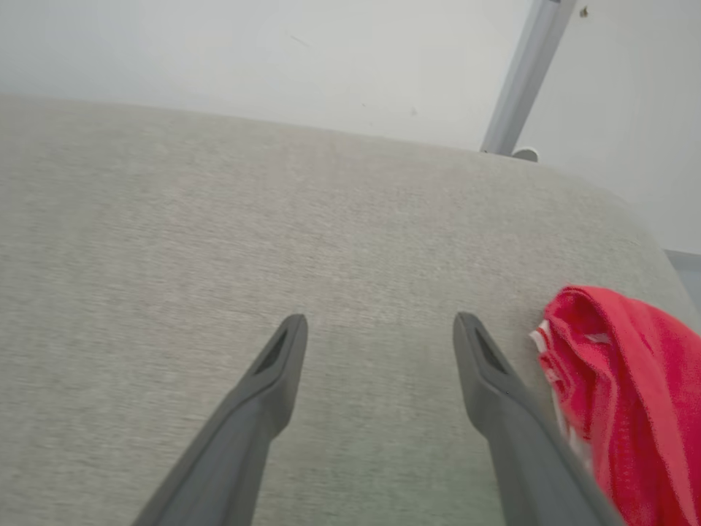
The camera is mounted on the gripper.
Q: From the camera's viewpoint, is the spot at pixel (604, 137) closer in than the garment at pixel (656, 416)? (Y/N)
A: N
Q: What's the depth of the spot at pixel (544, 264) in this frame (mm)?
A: 249 millimeters
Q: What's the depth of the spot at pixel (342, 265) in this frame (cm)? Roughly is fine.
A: 22 centimeters
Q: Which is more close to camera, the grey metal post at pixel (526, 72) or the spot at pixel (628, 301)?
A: the spot at pixel (628, 301)
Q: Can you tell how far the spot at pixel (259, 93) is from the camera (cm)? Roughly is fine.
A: 48 centimeters
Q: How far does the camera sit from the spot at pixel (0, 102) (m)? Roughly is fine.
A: 0.31 meters
